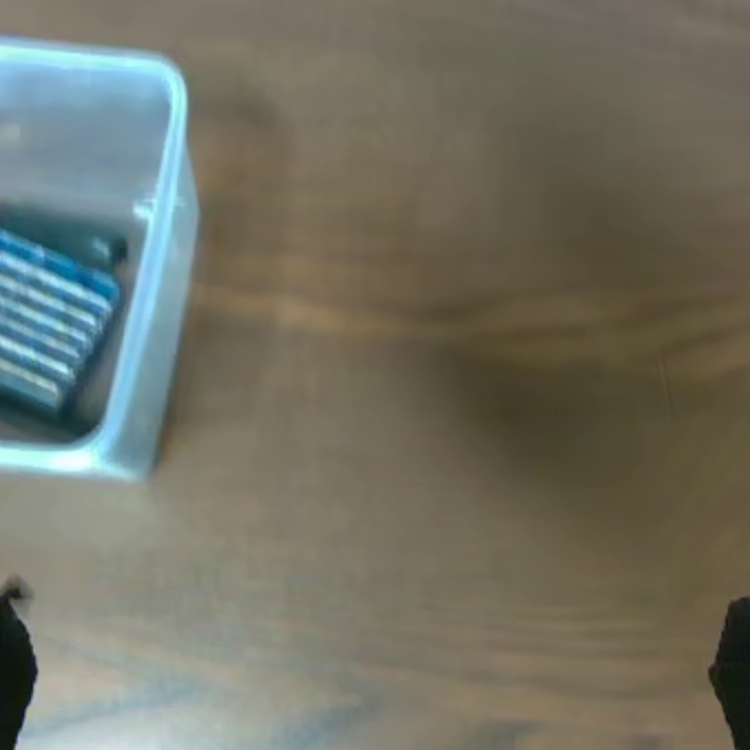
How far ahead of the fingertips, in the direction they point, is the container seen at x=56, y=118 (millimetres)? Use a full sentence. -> The remaining forward travel before the fingers are even with the container seen at x=56, y=118 is 299 mm.
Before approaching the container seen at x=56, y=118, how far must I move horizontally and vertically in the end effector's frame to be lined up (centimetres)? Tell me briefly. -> The gripper should go 15.3 cm left and 5.0 cm up.
